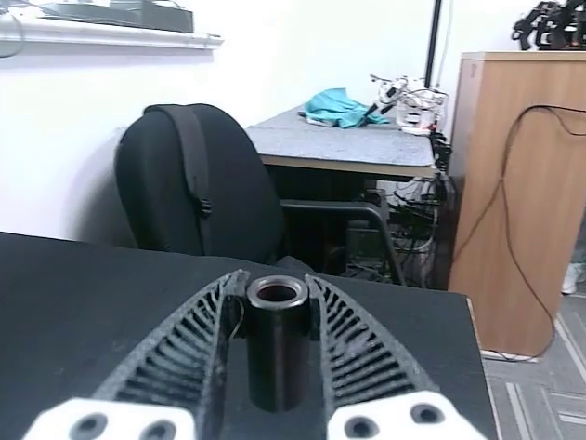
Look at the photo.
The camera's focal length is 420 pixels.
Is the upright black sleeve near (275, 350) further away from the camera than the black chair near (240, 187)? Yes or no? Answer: no
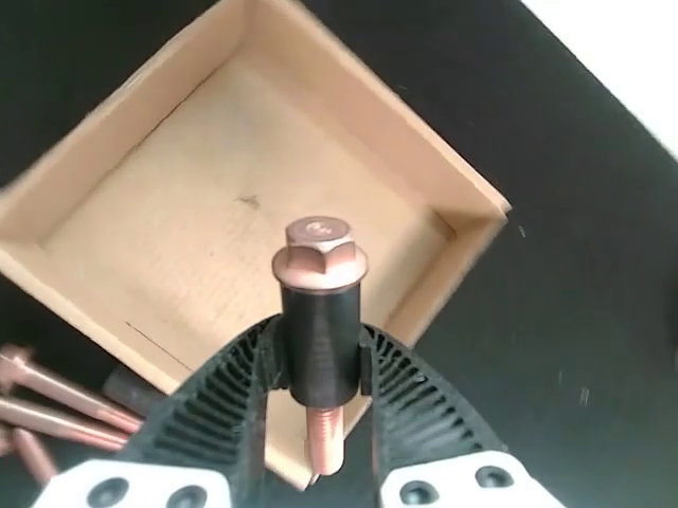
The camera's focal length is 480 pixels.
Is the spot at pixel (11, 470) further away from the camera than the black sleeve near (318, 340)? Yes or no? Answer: yes
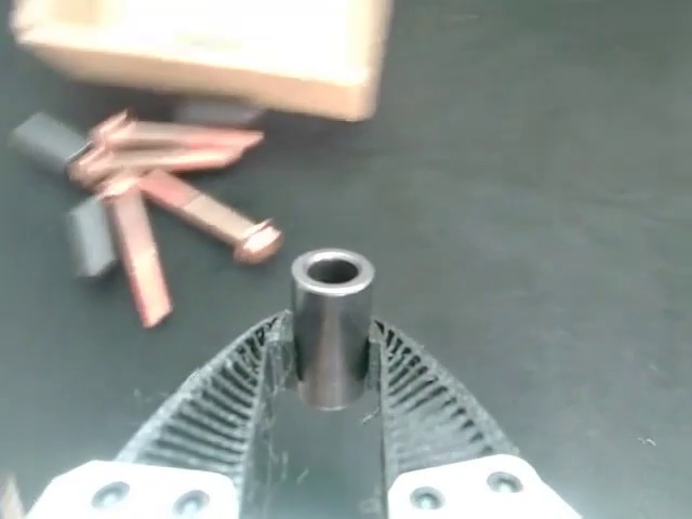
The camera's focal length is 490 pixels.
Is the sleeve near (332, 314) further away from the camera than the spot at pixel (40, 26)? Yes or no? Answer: no
